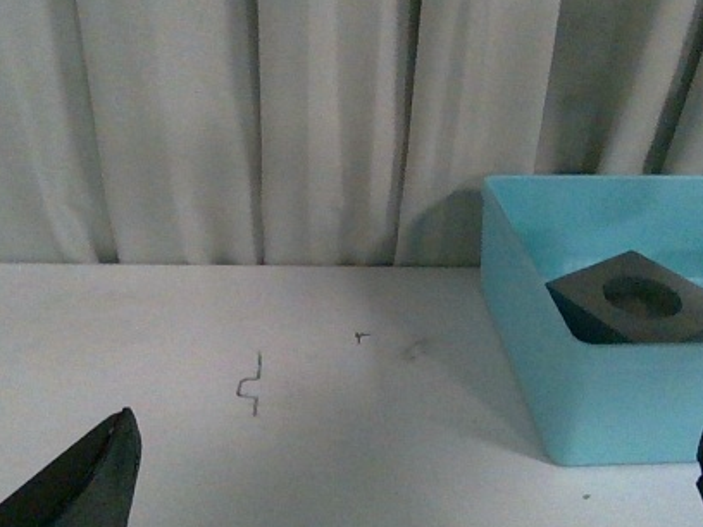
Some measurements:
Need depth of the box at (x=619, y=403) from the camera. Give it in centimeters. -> 40.1 cm
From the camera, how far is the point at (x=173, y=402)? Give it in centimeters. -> 48.1 cm
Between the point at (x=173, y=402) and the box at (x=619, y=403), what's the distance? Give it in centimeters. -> 29.4 cm
